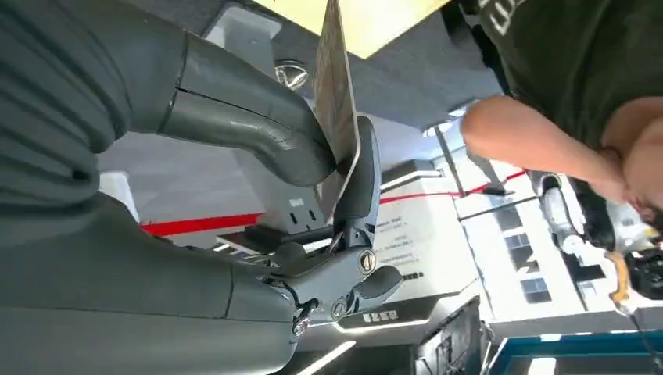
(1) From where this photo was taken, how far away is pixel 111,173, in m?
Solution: 2.593 m.
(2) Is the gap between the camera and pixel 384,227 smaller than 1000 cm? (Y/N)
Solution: Y.
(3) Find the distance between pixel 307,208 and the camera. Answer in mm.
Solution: 1356 mm.
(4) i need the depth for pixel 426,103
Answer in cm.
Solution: 311.4 cm.
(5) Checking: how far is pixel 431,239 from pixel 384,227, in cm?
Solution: 76.7 cm.
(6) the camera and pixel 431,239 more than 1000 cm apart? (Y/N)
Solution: N.
